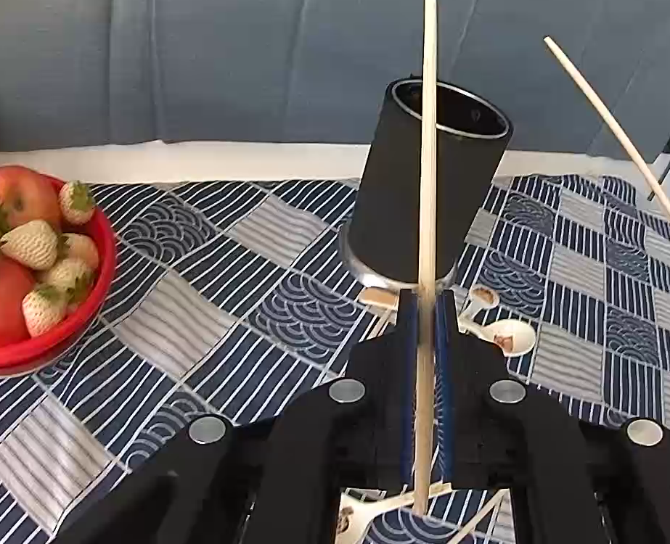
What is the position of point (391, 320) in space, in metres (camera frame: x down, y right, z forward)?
(0.040, 0.046, 0.369)

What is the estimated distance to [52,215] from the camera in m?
0.269

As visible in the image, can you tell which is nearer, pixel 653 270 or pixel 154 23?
pixel 154 23

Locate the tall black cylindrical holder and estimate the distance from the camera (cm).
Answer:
(394, 193), 33.5 cm

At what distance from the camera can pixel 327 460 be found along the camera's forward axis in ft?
0.223

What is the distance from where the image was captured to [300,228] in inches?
16.86

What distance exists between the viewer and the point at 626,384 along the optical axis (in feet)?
1.142

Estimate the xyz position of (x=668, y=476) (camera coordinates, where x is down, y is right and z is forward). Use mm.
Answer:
(36, 50, 52)

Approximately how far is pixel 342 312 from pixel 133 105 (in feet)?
1.036

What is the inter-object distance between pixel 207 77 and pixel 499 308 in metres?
0.379

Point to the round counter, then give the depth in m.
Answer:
(192, 302), 0.342 m

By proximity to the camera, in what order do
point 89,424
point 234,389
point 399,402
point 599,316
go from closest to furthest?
point 399,402
point 89,424
point 234,389
point 599,316

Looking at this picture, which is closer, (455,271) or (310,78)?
(455,271)

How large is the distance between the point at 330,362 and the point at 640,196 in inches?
25.04

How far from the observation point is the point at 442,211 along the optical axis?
1.089 feet

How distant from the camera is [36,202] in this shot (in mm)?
260

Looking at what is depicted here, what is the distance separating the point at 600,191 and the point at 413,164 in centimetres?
47.3

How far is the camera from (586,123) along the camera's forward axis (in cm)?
62.4

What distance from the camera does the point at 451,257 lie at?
0.382m
